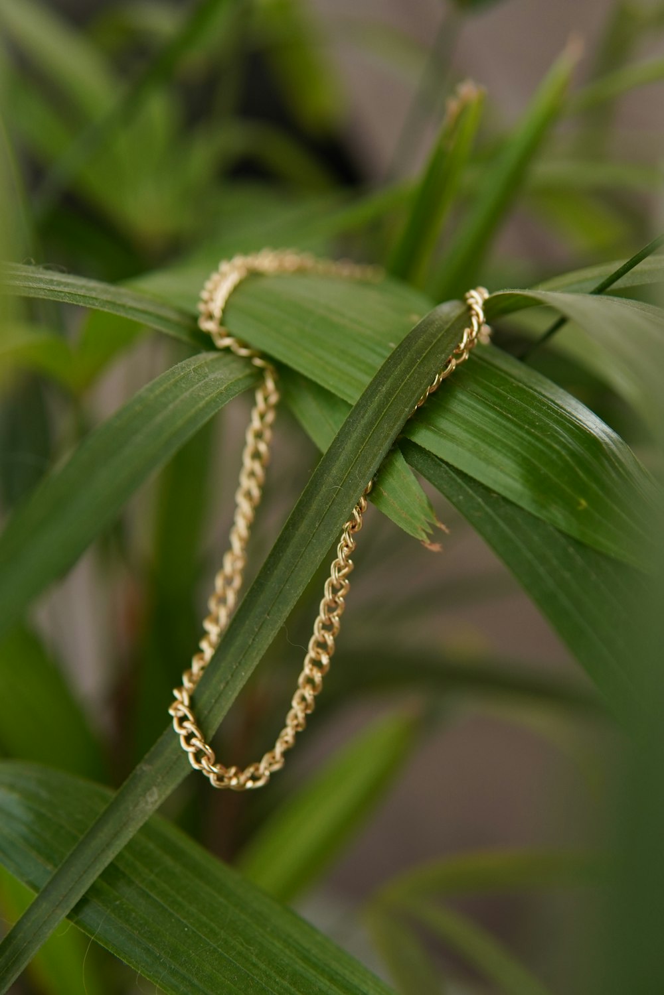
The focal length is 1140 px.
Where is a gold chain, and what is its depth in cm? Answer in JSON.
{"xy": [248, 511], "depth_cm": 19.2}
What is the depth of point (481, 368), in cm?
16.5
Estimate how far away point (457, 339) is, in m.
0.164
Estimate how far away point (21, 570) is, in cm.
14.9
